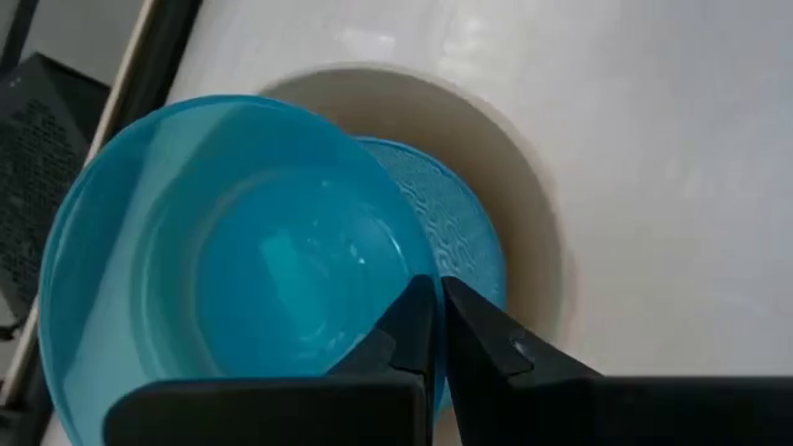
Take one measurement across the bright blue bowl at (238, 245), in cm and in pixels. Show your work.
Actual size ≈ 11.5 cm
Opposite edges: (41, 305), (399, 191)
Size in pixels = sqrt((399 - 41)^2 + (305 - 191)^2) = 376 px
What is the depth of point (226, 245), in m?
0.138
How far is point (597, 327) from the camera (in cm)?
23.1
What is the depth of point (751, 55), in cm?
23.7
